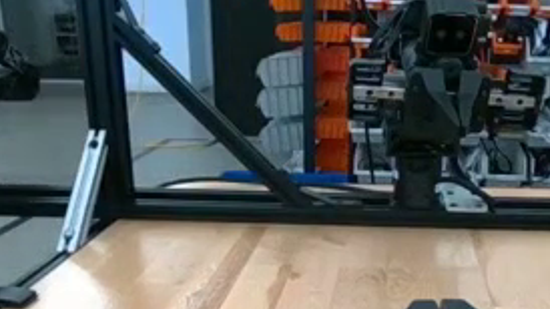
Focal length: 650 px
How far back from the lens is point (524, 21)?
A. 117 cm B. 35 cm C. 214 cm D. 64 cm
C. 214 cm
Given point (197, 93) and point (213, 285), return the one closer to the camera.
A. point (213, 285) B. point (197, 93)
A. point (213, 285)
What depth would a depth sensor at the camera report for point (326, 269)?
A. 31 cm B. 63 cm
B. 63 cm
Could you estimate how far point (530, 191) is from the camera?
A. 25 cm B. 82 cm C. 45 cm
B. 82 cm
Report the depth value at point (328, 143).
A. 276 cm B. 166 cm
A. 276 cm
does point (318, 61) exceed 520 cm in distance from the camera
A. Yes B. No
B. No
